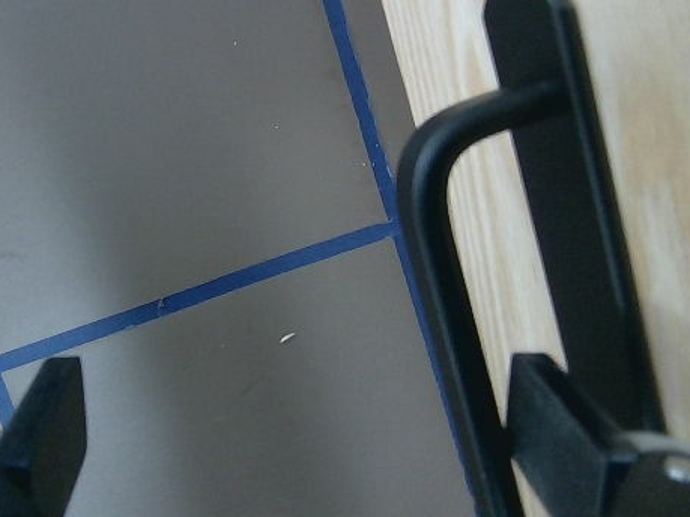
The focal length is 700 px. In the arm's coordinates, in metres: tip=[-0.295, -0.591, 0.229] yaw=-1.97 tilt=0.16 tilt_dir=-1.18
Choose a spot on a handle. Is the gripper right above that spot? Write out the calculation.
Handle: at (442, 235)
Going straight down, the gripper lands at: (228, 232)
Error right in the picture ≈ 0.027 m
Error up in the picture ≈ 0.033 m
Picture right, in the arm's axes = (cos(yaw), sin(yaw)) = (cos(-1.97), sin(-1.97)) = (-0.389, -0.921)
Picture up, in the arm's axes = (-sin(yaw), cos(yaw)) = (0.921, -0.389)
Move = error right × picture right + error up × picture up = 0.027 × (-0.389, -0.921) + 0.033 × (0.921, -0.389) = (0.020, -0.038) m
Target = tip + move = (-0.295, -0.591) + (0.020, -0.038) = (-0.275, -0.629) m
Distance to move = √(0.020² + (-0.038)²) = 0.043 m
Lined up (within 0.02 m)? 0.043 ≥ 0.02, so no
